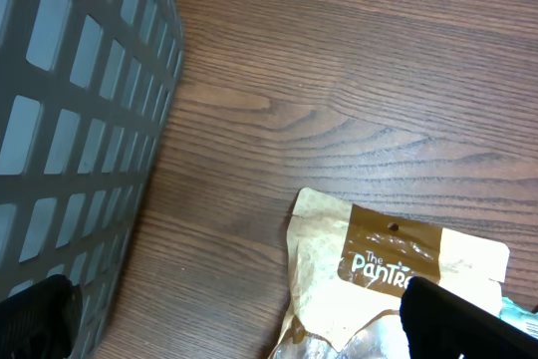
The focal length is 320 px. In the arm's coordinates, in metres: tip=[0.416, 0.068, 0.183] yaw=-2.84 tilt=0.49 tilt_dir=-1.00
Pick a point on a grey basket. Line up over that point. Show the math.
Grey basket: pixel (20, 130)
Where the gripper would land: (259, 223)
Offset right in the image ≈ -0.072 m
Offset up in the image ≈ 0.050 m
Image right, in the arm's axes = (cos(yaw), sin(yaw)) = (cos(-2.84), sin(-2.84)) = (-0.955, -0.297)
Image up, in the arm's axes = (-sin(yaw), cos(yaw)) = (0.297, -0.955)
Move = offset right × image right + offset up × image up = -0.072 × (-0.955, -0.297) + 0.050 × (0.297, -0.955) = (0.084, -0.026) m
Goal = tip + move = (0.416, 0.068) + (0.084, -0.026) = (0.500, 0.042) m
Distance to move = √(0.084² + (-0.026)²) = 0.088 m
Lined up to begin with (within 0.02 m)? 0.088 ≥ 0.02, so no
